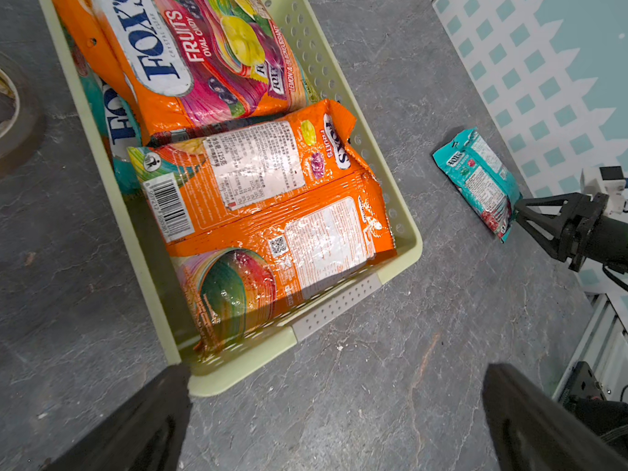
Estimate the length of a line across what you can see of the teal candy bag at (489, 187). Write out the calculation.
Real span ≈ 16.1 cm
Endpoints: (451, 141), (514, 217)
Span in the image = sqrt((514 - 451)^2 + (217 - 141)^2) = 99 px
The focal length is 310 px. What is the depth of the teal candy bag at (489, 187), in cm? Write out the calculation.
Distance from the camera = focal length * real span / span in the image = 310 * 16.1 / 99 = 50.4 cm
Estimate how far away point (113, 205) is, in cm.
16.4
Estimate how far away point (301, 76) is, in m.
0.277
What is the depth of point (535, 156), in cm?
66.7
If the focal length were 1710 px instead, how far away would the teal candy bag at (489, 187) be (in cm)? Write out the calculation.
Distance from the camera = focal length * real span / span in the image = 1710 * 16.1 / 99 = 278.1 cm
